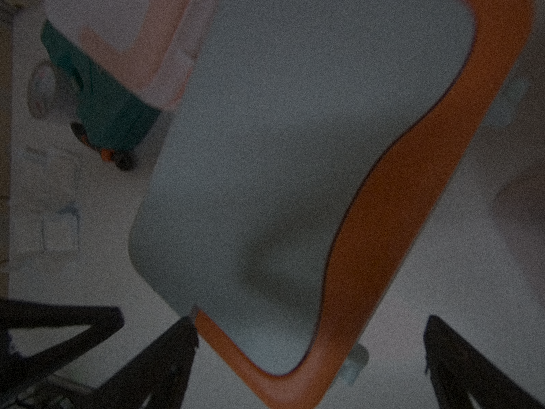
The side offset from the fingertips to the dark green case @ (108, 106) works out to 26.9 cm to the left.
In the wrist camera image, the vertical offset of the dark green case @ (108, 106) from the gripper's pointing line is 5.7 cm up.
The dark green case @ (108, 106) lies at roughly 30.8 cm from the camera.
